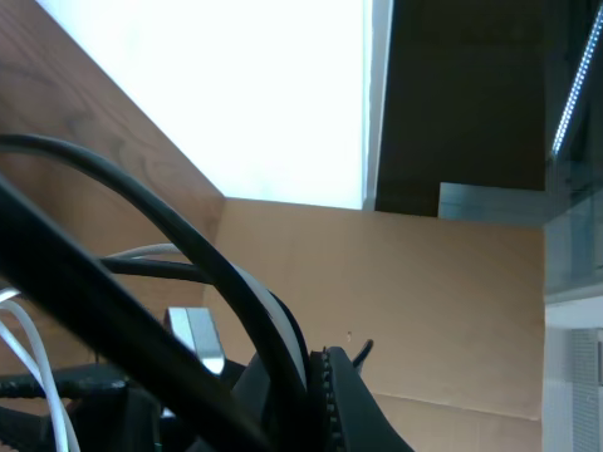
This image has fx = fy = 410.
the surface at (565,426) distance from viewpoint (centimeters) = 282.7
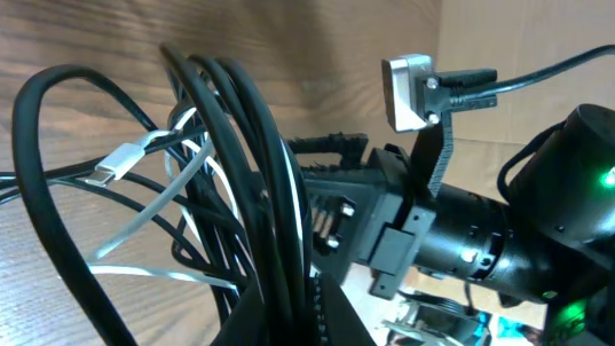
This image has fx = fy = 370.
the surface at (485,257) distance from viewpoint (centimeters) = 22.4
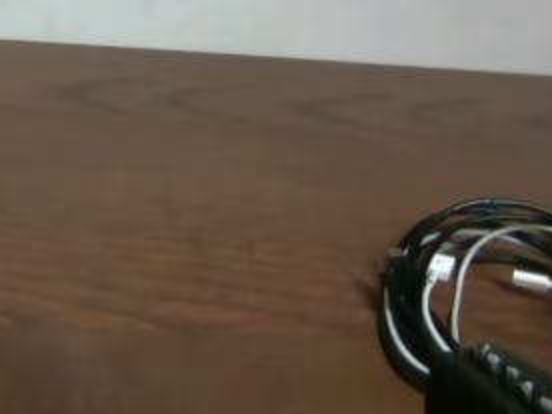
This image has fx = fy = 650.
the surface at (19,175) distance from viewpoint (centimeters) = 39.8
